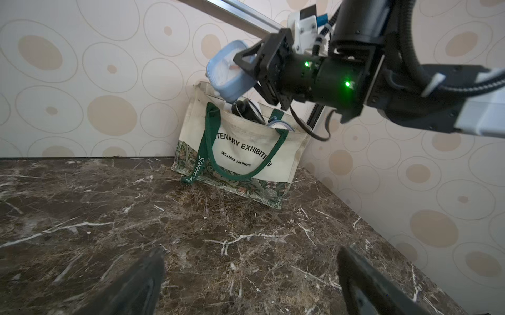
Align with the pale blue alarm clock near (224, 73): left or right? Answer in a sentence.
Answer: With respect to the fingers, the pale blue alarm clock near (224, 73) is located on the left.
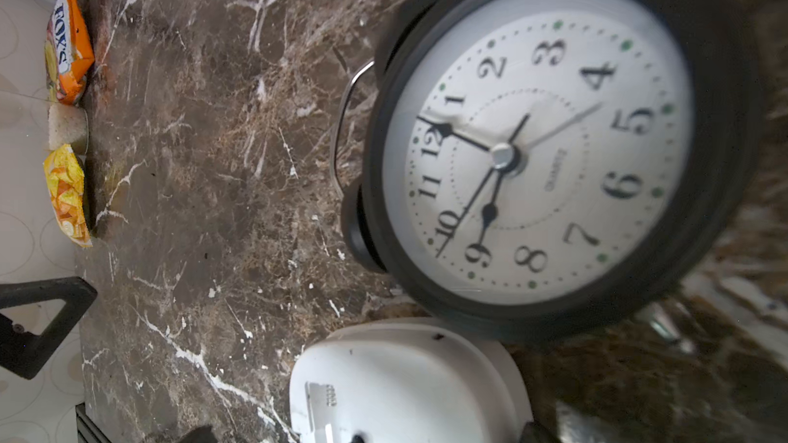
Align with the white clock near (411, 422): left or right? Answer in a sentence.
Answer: With respect to the fingers, the white clock near (411, 422) is located on the right.
